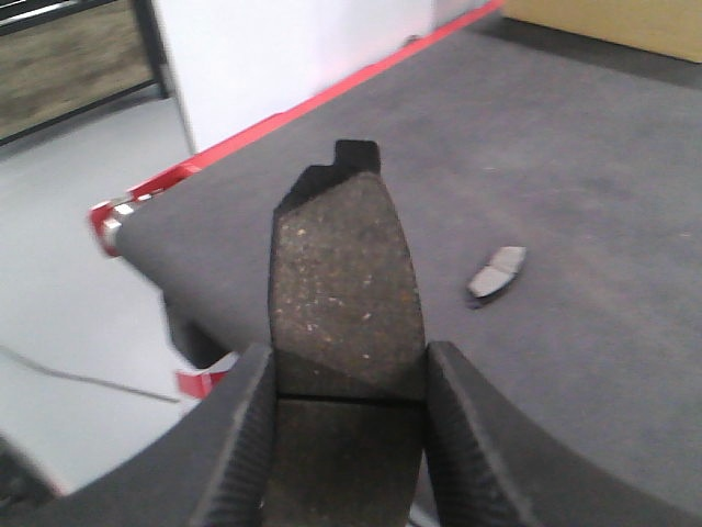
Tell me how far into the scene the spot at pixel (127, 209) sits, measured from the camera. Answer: 843 mm
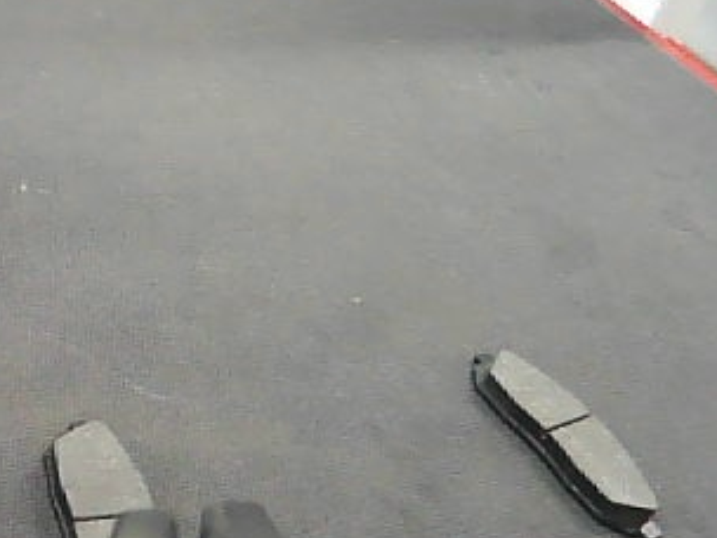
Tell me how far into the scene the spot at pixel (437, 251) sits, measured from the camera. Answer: 657 mm
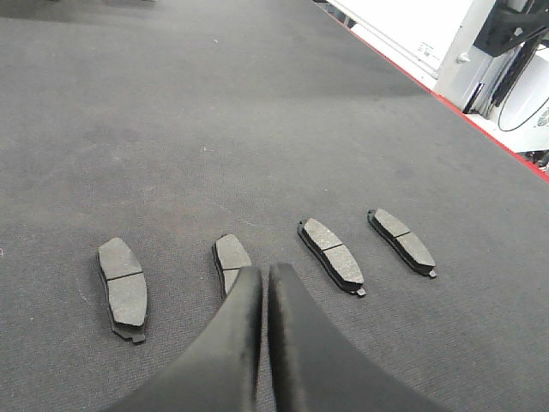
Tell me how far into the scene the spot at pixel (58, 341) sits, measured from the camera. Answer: 342 mm
